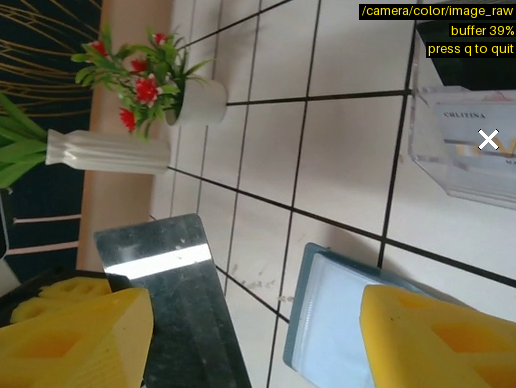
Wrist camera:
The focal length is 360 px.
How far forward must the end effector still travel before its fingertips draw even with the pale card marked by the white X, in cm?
8.3
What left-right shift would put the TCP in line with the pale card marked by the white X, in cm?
10.6 right
